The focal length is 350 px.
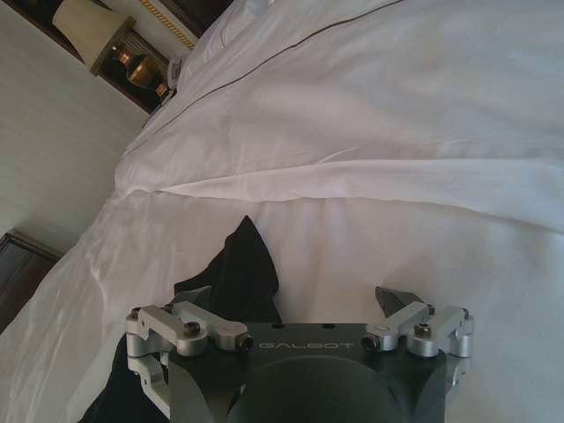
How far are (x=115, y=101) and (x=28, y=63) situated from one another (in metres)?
0.710

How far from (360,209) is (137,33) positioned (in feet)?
8.388

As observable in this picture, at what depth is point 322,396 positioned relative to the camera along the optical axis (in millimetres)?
95

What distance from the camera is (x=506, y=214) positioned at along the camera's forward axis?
0.176m

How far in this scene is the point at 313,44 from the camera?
377 mm

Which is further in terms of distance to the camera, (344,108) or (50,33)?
(50,33)

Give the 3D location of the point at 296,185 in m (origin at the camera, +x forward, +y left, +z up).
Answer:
(0.302, -0.016, 0.025)

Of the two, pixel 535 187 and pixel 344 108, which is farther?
pixel 344 108

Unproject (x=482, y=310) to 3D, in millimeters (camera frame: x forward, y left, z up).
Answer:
(176, -105, -50)

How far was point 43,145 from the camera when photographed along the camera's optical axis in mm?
2975

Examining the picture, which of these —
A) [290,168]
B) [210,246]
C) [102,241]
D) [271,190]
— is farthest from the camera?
[102,241]

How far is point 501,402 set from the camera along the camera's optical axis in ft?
0.502

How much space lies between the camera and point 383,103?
0.251m

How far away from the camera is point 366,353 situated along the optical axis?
4.67 inches

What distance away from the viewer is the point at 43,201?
117.57 inches

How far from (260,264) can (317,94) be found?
0.540 ft

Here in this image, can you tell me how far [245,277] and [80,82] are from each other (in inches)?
139.18

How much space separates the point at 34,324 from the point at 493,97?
118.4cm

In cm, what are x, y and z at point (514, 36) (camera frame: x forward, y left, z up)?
(20.1, -13.9, 10.5)

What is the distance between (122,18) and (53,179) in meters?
1.691

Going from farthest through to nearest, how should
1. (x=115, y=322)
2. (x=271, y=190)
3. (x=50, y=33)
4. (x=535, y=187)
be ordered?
(x=50, y=33) → (x=115, y=322) → (x=271, y=190) → (x=535, y=187)

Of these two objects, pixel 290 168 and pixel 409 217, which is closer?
pixel 409 217

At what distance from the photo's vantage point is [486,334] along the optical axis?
0.170 metres
